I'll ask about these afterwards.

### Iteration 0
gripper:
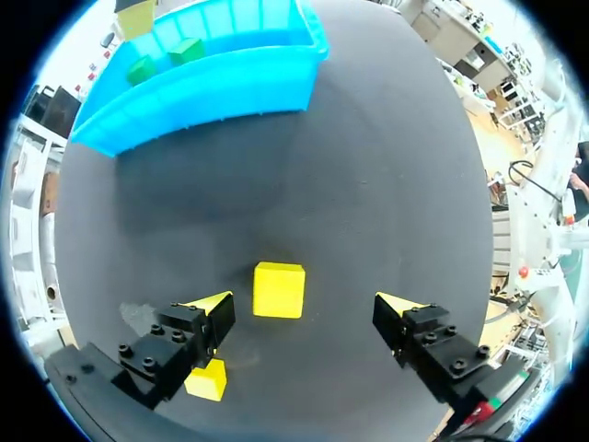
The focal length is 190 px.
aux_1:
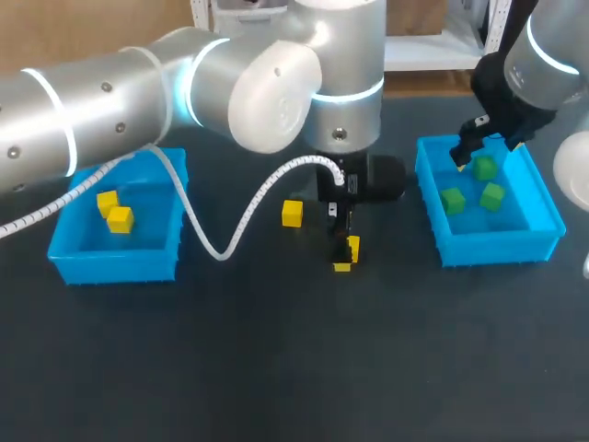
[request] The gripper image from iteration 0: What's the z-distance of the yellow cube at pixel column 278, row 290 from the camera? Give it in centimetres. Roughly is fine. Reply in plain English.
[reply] Roughly 11 cm from the viewpoint.

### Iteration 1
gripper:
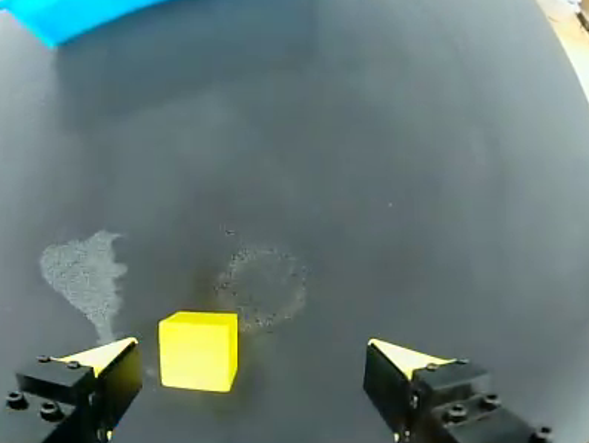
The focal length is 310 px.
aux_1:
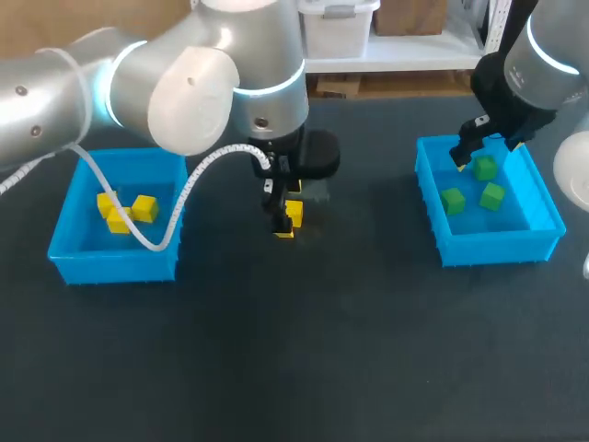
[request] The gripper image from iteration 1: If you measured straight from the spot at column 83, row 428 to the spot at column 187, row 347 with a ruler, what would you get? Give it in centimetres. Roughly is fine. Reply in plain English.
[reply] That's roughly 6 cm.
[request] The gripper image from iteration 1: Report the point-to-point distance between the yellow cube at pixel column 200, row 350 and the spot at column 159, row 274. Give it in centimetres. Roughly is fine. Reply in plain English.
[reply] They're about 5 cm apart.
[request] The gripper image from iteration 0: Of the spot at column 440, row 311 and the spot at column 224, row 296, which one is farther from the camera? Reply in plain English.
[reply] My answer is the spot at column 224, row 296.
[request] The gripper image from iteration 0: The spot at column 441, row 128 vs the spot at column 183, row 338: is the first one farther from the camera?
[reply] yes
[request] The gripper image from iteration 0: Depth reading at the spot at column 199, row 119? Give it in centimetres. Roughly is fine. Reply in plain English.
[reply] Roughly 13 cm from the viewpoint.
